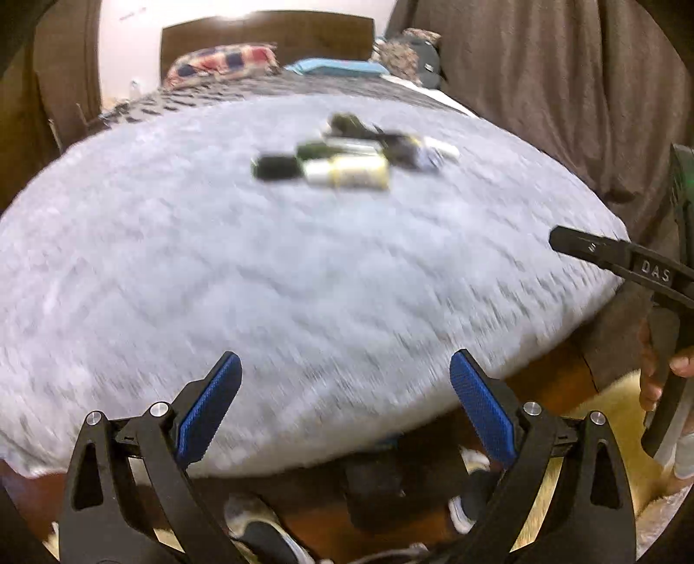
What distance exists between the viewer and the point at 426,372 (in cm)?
16.0

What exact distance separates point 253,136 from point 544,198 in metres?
0.50

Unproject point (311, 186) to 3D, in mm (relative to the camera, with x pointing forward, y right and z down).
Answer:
(260, -37, -95)

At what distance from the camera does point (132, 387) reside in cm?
11.3

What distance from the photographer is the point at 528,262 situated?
0.23 metres

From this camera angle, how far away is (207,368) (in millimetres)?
133

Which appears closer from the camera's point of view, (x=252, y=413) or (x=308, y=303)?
(x=252, y=413)

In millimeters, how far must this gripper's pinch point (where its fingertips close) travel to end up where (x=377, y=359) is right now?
38

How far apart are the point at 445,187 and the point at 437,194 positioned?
30 millimetres

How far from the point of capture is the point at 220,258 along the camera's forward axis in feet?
0.59

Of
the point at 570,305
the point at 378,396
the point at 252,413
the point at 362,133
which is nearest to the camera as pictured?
the point at 252,413

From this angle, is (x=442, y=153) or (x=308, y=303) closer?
(x=308, y=303)

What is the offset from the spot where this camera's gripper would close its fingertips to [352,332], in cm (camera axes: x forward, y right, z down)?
(3.3, 0.3, -0.2)

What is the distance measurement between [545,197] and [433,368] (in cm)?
40.7

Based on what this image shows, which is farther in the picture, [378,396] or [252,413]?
[378,396]

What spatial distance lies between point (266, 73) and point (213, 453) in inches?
61.05

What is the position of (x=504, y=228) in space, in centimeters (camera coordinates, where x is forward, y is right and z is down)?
(25.1, 17.0, -5.6)

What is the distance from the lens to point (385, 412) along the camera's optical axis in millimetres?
150

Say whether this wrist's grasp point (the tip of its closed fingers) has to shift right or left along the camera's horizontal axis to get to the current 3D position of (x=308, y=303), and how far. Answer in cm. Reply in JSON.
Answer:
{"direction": "left", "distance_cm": 2.5}

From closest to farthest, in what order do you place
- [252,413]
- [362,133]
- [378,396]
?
[252,413] < [378,396] < [362,133]

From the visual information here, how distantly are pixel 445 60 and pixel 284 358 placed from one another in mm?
1694

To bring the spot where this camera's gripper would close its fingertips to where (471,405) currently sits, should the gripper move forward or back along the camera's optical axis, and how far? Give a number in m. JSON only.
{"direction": "back", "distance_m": 0.046}

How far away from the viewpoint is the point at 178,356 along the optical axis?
0.13 meters

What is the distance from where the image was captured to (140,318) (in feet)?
0.45

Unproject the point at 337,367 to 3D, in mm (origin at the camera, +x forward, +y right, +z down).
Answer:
(154, -6, 52)

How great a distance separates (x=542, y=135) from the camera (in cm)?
72.7
